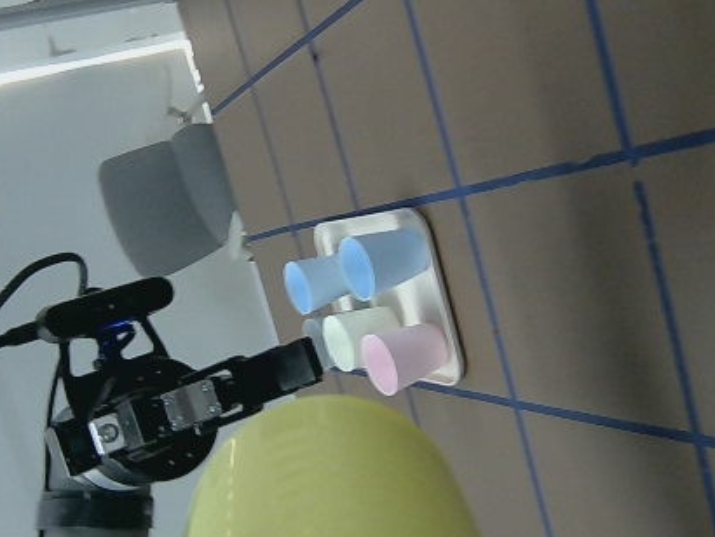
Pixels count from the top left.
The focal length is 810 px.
Prompt: How long is the IKEA cup @ 384,258, measured along its longest visible side (meters)?
Response: 0.106

Prompt: open gripper how much for the IKEA cup @ 384,258 (meters)?
Response: 0.064

Prompt: please estimate depth for the IKEA cup @ 384,258
In meters, please.
Response: 0.920

